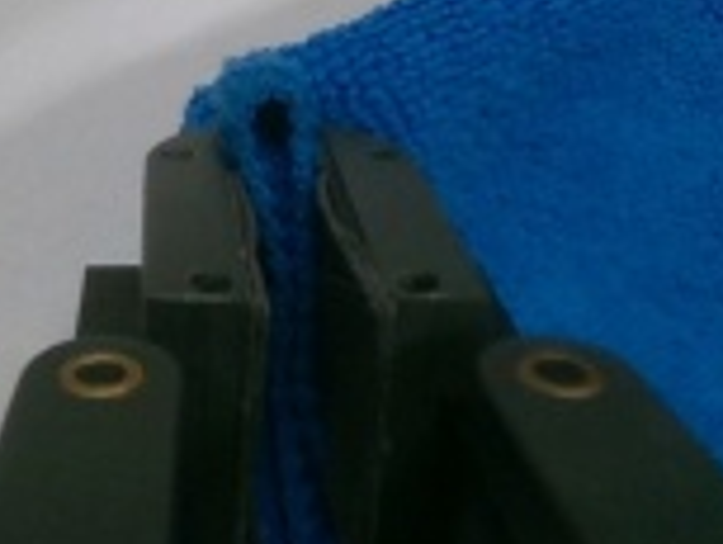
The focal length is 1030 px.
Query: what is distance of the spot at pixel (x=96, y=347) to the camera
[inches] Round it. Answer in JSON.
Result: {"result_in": 3}
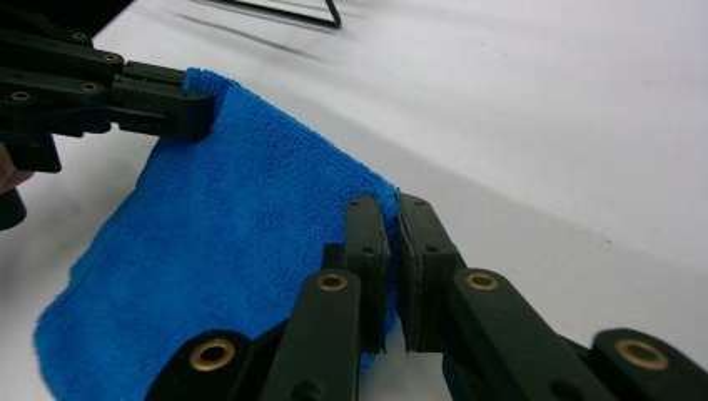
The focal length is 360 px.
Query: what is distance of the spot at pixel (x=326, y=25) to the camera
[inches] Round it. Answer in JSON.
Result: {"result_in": 9}
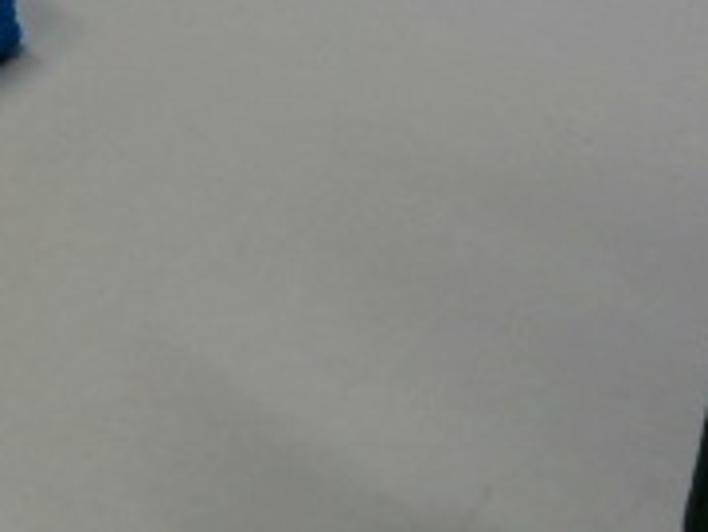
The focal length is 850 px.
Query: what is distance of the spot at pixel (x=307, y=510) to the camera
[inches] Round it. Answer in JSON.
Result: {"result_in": 6}
